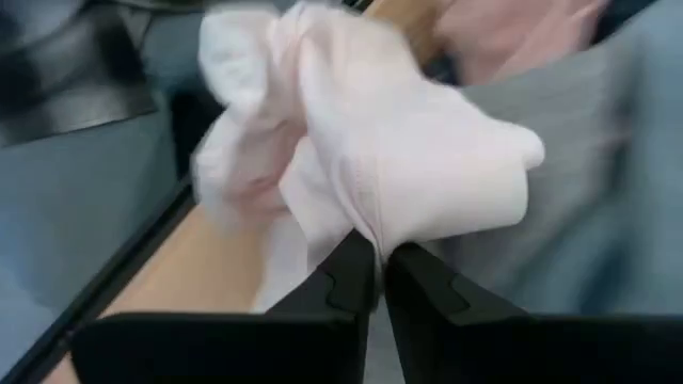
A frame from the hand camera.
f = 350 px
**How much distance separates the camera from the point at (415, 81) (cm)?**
12.2 cm

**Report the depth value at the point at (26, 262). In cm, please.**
43.1 cm

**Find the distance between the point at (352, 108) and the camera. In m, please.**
0.114 m

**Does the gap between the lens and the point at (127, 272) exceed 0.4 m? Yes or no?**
no

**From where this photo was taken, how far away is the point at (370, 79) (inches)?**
4.8 in

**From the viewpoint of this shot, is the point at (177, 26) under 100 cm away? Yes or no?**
yes

